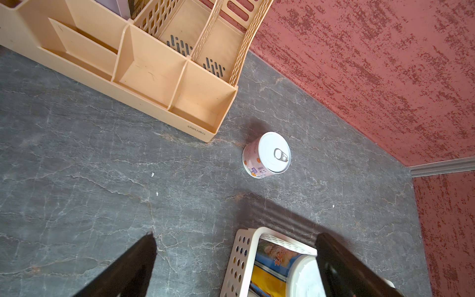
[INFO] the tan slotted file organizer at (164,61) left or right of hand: left
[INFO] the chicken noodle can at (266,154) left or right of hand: right
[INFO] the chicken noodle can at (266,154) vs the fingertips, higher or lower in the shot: higher
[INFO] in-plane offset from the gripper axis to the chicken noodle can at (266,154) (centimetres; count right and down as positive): 6, 6
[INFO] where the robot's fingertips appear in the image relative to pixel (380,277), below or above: above
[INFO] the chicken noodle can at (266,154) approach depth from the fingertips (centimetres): 20
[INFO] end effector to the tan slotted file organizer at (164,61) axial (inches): 8
